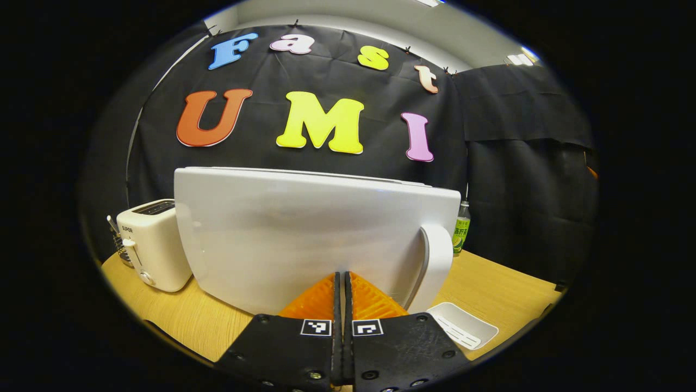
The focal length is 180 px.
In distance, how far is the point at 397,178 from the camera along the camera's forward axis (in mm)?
700

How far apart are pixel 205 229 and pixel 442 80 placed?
1.397 m

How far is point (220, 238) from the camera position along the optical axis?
0.130 m

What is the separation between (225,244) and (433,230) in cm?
19.1

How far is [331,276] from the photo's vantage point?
136 mm

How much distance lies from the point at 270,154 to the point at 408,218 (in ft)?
1.841

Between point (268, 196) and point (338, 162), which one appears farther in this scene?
point (338, 162)

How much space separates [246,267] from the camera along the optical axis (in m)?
0.136

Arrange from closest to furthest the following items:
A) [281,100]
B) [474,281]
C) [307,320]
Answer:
[307,320]
[474,281]
[281,100]

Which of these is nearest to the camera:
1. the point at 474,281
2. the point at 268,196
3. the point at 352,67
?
the point at 268,196

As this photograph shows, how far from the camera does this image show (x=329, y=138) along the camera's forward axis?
2.028 feet

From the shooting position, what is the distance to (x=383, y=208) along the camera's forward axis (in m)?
0.134

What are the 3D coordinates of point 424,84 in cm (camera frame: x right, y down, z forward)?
(46.4, -77.0, 74.0)

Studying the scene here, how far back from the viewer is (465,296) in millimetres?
244

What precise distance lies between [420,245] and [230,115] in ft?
2.344

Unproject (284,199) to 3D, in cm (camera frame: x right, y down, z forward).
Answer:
(-4.8, 0.1, 12.7)

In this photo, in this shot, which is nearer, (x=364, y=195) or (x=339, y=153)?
(x=364, y=195)

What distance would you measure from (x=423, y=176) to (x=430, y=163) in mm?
94

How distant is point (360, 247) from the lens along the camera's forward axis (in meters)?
0.139

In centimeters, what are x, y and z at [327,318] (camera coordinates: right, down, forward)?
(-1.0, 7.7, 7.6)

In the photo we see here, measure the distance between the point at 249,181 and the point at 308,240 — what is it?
0.073 metres

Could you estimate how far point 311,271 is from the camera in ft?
0.460

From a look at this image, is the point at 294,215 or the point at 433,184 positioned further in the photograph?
the point at 433,184
